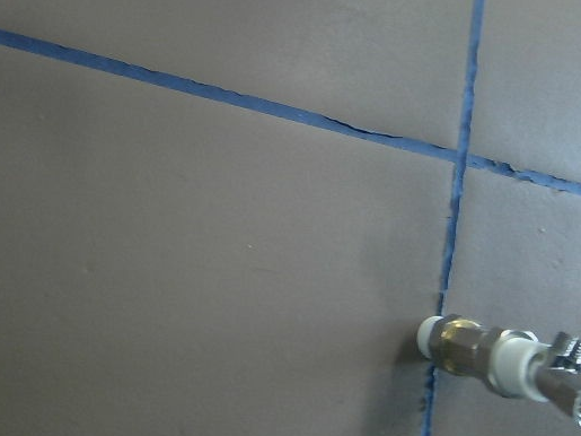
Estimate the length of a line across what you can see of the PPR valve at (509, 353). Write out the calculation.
True span ≈ 4.0 cm
Edge pixels: (495, 392), (518, 329)
Span in the image = √((518 - 495)² + (392 - 329)²) = 67 px
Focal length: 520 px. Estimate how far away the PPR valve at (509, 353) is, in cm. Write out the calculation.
Distance = focal length · true span / span in the image = 520 · 4.0 / 67 = 31.0 cm
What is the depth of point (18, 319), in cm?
32.9
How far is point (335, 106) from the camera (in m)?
0.39
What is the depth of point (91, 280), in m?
0.34
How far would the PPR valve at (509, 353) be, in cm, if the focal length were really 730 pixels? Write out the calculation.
Distance = focal length · true span / span in the image = 730 · 4.0 / 67 = 43.6 cm
